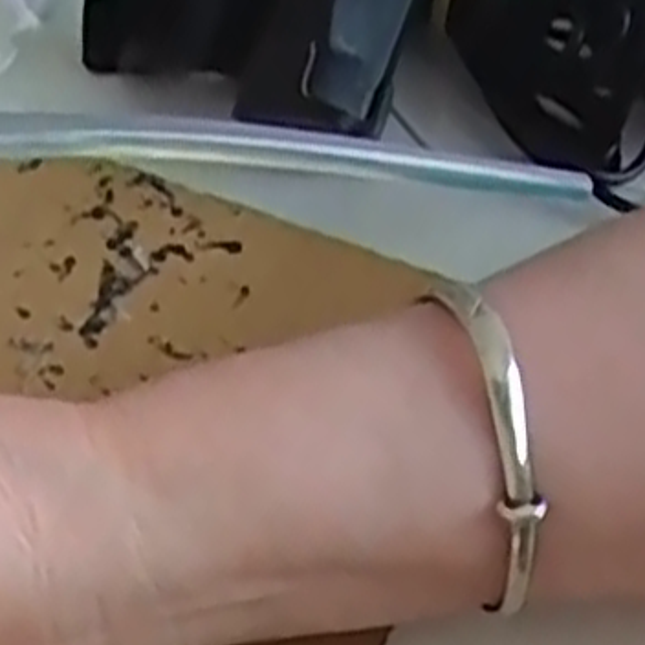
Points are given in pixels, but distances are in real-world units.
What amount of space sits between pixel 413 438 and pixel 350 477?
0.012 meters

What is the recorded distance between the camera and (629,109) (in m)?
0.319

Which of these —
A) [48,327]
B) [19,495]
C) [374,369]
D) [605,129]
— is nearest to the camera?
[19,495]

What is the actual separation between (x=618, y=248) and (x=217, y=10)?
145mm

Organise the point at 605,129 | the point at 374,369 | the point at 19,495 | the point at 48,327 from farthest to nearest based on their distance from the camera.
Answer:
1. the point at 605,129
2. the point at 48,327
3. the point at 374,369
4. the point at 19,495

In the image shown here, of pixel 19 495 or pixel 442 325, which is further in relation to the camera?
pixel 442 325

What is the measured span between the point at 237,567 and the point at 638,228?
0.101 metres

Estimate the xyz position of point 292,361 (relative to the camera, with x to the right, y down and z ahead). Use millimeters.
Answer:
(-5, 7, 218)

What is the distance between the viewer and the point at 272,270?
0.303 meters

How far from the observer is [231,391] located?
213mm

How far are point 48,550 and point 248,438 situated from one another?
36mm

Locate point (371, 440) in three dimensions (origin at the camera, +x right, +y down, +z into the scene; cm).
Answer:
(0.8, 2.0, 20.9)

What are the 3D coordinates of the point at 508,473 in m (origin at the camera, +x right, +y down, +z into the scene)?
(0.032, 0.026, 0.212)

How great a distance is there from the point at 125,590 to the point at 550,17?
0.194 meters

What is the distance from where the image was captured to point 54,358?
289mm

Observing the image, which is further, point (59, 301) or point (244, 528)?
point (59, 301)

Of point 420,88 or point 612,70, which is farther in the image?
point 420,88

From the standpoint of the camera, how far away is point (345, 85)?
0.304 m

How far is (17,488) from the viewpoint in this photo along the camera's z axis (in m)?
0.195

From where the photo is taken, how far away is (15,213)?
320mm

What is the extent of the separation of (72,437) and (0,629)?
0.104ft

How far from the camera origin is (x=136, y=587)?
204mm

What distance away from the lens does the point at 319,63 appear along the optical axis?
30.1cm
